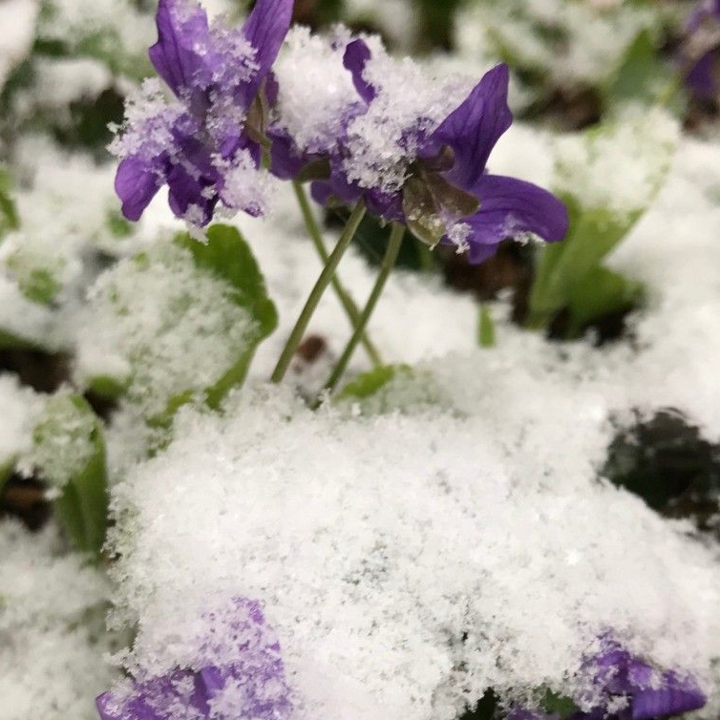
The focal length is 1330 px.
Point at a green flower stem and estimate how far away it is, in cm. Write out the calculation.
Position in the image: (316, 294)
Opposite edges: (272, 383), (362, 203)
Apparent size = √((362 − 272)² + (383 − 203)²) = 201 px
True size ≈ 1.7 cm
Depth = focal length × true size ÷ apparent size = 1330 × 1.7 ÷ 201 = 11.2 cm
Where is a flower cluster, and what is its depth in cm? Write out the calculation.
Position in the image: (322, 137)
Opposite edges: (148, 88), (561, 203)
Apparent size = √((561 − 148)² + (203 − 88)²) = 429 px
True size ≈ 3.3 cm
Depth = focal length × true size ÷ apparent size = 1330 × 3.3 ÷ 429 = 10.2 cm
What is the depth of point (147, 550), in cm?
10.8
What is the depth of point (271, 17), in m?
0.100
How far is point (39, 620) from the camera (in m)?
0.126
